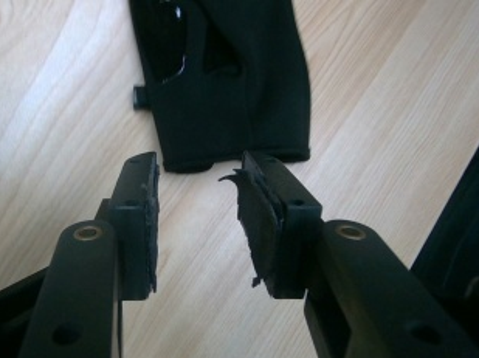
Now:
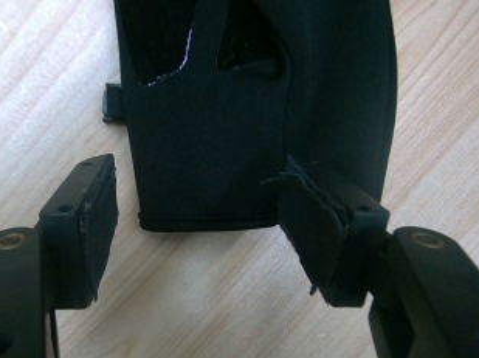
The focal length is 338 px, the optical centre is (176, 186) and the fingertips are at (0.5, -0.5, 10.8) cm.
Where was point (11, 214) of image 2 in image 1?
[80, 175]
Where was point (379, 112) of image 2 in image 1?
[301, 91]
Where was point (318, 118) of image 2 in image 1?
[267, 97]
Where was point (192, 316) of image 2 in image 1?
[205, 231]
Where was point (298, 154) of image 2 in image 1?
[257, 121]
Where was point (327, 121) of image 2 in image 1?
[273, 98]
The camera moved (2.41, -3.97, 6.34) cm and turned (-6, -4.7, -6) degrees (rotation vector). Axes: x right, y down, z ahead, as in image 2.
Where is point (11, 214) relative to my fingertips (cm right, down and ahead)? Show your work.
In image 1: (80, 175)
Lens distortion: small
Corrected for the turn = (80, 175) rotated by (6, 4.7, 6) degrees = (112, 131)
Parallax in x = 112 - 11 = 101 px
Pixels from centre = 112 - 176 = -64 px
Depth = (focal length * move right - pixels from centre * move ahead) / parallax = (338 * 2.41 - (-64) * 6.34) / 101 = (814.58 - (-405.76)) / 101 = 1220.34 / 101 = 12.1 cm
Right of the camera = (x - centre x) * depth / focal length = (11 - 176) * 12.1 / 338 = -5.9 cm
Down from the camera = (y - centre y) * depth / focal length = (214 - 186) * 12.1 / 338 = 1.0 cm
From the fingertips = (right, down, depth) - fingertips = (-5.9, 1.0, 12.1) - (0.5, -0.5, 10.8) = (-6.4, 1.5, 1.3) cm
Would the fingertips close on that exact spot? no
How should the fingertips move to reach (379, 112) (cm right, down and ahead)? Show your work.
In image 1: (301, 91)
Lens distortion: small
Corrected for the turn = (301, 91) rotated by (6, 4.7, 6) degrees = (351, 64)
Parallax in y = 64 - 112 = -48 px
Pixels from centre = 64 - 186 = -122 px
Depth = (focal length * move down - pixels from centre * move ahead) / parallax = (338 * (-3.97) - (-122) * 6.34) / (-48) = (-1341.86 - (-773.48)) / (-48) = -568.38 / (-48) = 11.8 cm
Right of the camera = (x - centre x) * depth / focal length = (379 - 176) * 11.8 / 338 = 7.1 cm
Down from the camera = (y - centre y) * depth / focal length = (112 - 186) * 11.8 / 338 = -2.6 cm
From the fingertips = (right, down, depth) - fingertips = (7.1, -2.6, 11.8) - (0.5, -0.5, 10.8) = (6.6, -2.1, 1.0) cm
Would the fingertips close on that exact spot? no
